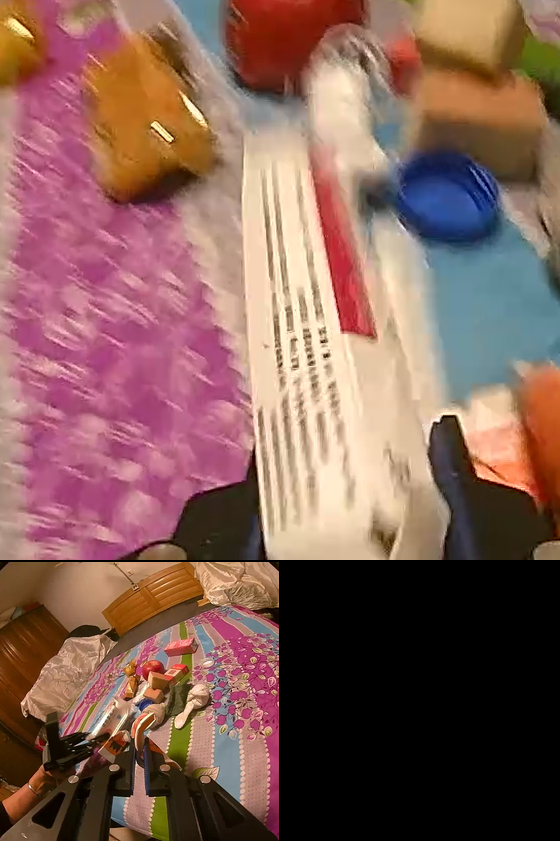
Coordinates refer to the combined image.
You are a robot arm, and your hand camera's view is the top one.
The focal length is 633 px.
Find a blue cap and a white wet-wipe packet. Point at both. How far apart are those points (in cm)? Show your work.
Blue cap: at (449, 195), depth ≈ 23.4 cm
White wet-wipe packet: at (325, 332), depth ≈ 10.8 cm
Difference across the image ≈ 5.8 cm
Depth difference = 23.4 − 10.8 = 12.6 cm
Straight-line distance = √(difference across the image² + depth difference²) = √(5.8² + 12.6²) = 13.9 cm
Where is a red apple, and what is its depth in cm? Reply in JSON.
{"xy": [290, 21], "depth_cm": 27.9}
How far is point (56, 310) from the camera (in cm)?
20.6
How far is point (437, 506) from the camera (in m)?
0.091
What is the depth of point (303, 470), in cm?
9.0
